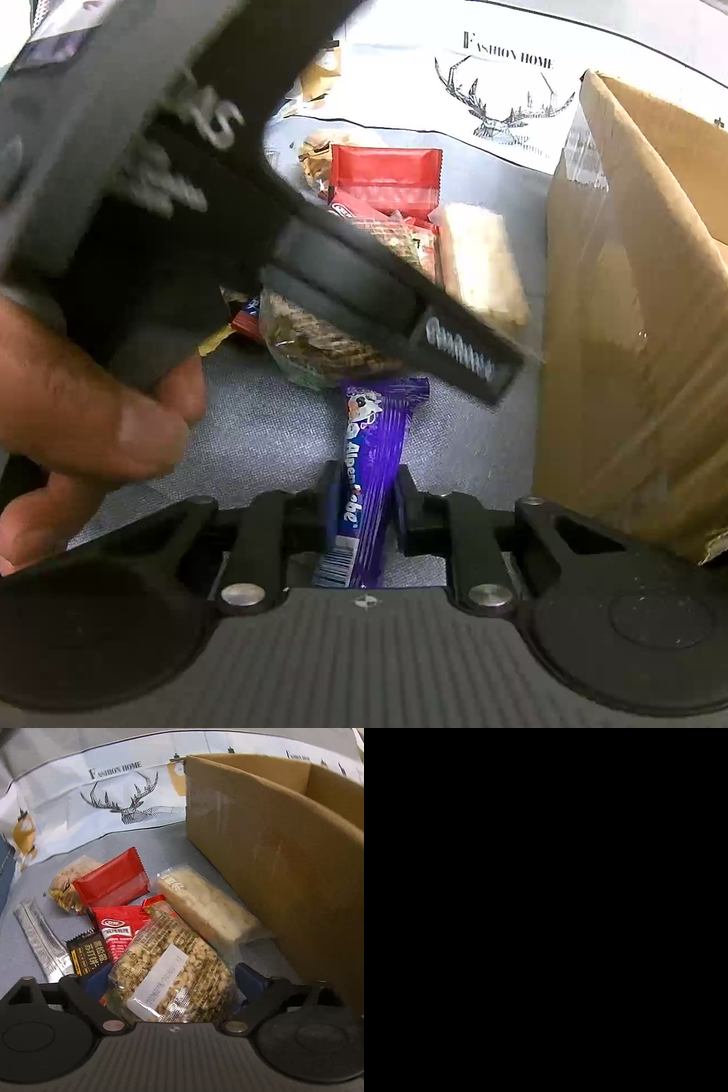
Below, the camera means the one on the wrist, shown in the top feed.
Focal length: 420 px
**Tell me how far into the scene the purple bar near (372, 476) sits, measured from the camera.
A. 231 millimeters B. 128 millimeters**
B. 128 millimeters

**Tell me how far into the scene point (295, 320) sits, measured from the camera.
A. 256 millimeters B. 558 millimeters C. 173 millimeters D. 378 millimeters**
C. 173 millimeters

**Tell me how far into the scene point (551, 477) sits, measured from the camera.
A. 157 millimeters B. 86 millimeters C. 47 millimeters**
A. 157 millimeters

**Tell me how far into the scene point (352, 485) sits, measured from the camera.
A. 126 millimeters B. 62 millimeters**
A. 126 millimeters

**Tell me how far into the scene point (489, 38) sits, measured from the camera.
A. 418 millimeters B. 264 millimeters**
A. 418 millimeters

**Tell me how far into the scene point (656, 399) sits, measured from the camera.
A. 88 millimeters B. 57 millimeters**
A. 88 millimeters

